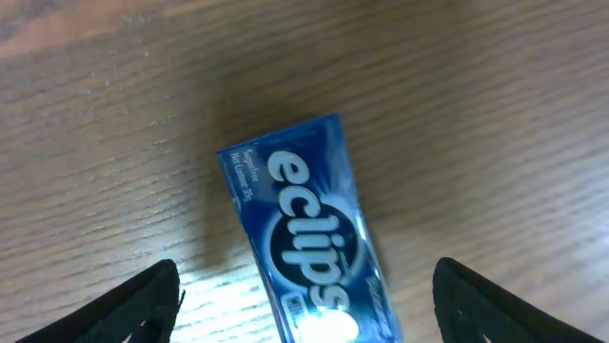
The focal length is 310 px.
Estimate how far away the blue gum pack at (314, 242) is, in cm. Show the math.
Real span ≈ 3.5 cm
Endpoints: (256, 260), (366, 227)
Span in the image = √((366 − 256)² + (260 − 227)²) = 115 px
Distance from the camera = focal length × real span ÷ span in the image = 310 × 3.5 ÷ 115 = 9.4 cm
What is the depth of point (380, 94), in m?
0.110
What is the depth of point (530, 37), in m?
0.109
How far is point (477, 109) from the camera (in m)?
0.112
